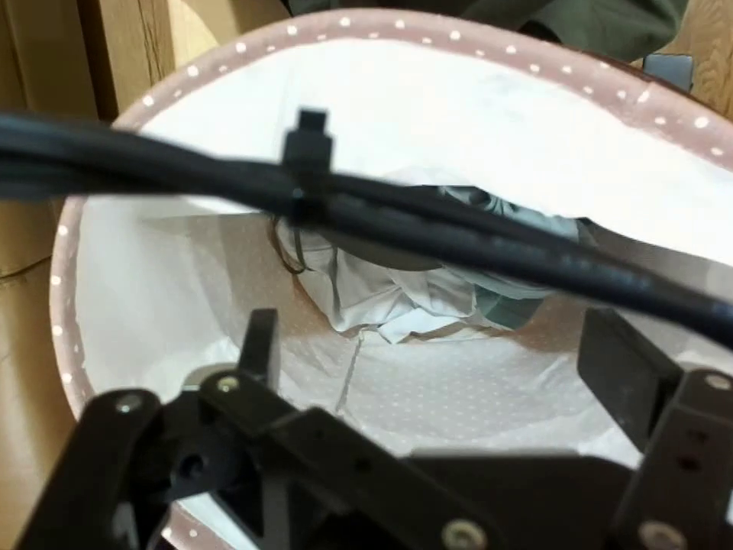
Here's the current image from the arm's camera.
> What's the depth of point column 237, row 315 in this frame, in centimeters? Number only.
50.2
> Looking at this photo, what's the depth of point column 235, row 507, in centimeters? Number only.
10.9
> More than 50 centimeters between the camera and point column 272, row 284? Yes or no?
yes
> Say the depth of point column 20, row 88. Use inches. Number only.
31.7
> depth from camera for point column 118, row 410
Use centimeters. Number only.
10.1
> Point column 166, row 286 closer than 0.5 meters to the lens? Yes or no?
yes
